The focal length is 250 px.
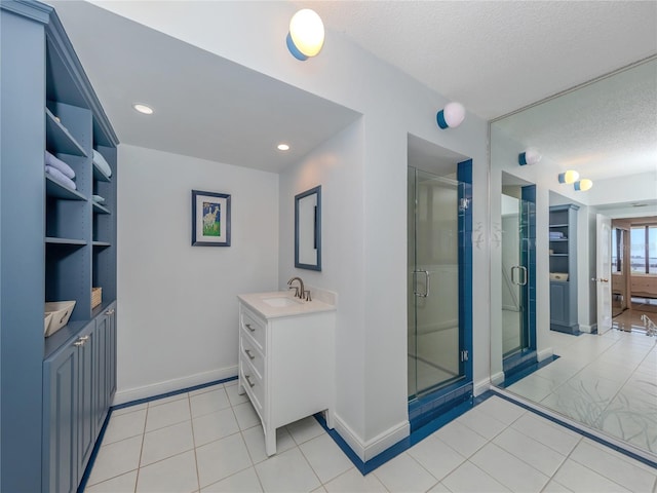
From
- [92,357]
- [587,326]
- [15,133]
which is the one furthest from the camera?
[587,326]

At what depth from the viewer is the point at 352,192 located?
1.70m

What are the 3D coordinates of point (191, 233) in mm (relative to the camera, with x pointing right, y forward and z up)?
(-1329, 2379, 124)

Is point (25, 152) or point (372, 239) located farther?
point (372, 239)

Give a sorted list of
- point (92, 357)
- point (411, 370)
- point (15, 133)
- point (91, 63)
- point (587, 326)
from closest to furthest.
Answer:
point (15, 133) < point (91, 63) < point (92, 357) < point (411, 370) < point (587, 326)

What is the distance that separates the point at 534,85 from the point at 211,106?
241 centimetres

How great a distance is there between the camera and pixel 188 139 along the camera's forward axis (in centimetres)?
201

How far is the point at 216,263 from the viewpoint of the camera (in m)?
2.52

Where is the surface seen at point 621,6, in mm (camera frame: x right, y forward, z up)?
(1536, 1285, 1256)

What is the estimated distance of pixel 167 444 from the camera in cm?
167

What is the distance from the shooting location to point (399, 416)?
174cm

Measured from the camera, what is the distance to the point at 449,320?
7.79 feet

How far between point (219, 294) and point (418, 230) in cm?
207

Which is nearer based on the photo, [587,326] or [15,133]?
[15,133]

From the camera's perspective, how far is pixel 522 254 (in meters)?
2.70

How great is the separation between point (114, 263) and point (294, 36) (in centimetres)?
217

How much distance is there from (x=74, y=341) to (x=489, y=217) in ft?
10.4

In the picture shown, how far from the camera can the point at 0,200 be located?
2.91ft

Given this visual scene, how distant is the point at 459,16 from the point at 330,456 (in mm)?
2726

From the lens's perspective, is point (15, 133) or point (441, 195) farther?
point (441, 195)

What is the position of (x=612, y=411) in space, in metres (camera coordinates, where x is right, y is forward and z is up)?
(2.22, 1.92, -1.29)

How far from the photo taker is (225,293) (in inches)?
101

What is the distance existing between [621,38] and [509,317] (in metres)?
2.36
